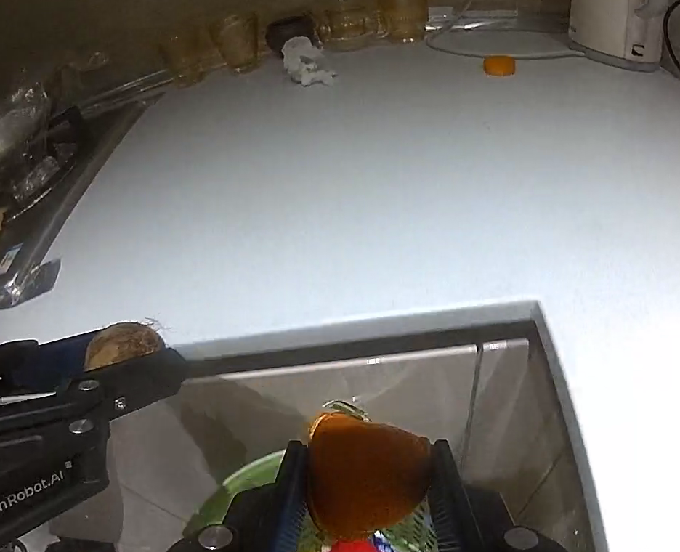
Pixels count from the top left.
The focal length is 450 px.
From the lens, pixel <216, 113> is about 51.7 cm away.
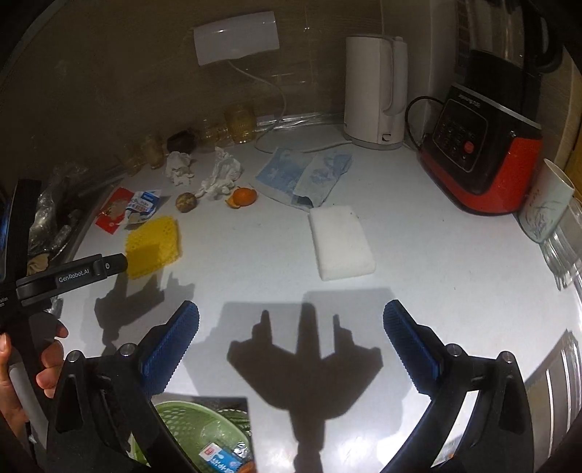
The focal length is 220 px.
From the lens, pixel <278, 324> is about 21.2 cm away.
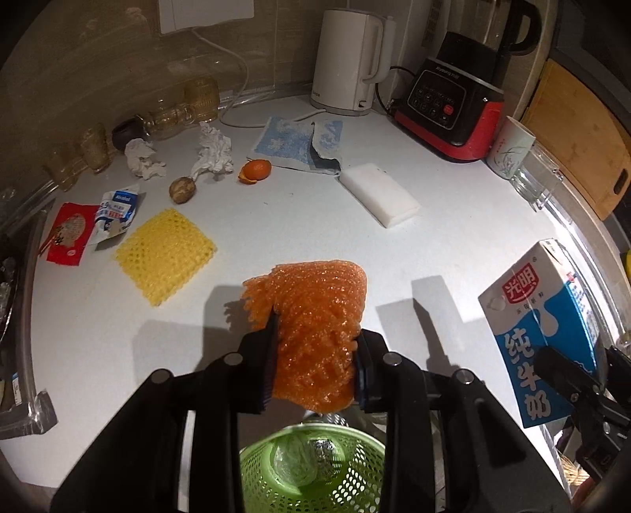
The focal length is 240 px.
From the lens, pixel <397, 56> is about 38.1 cm away.
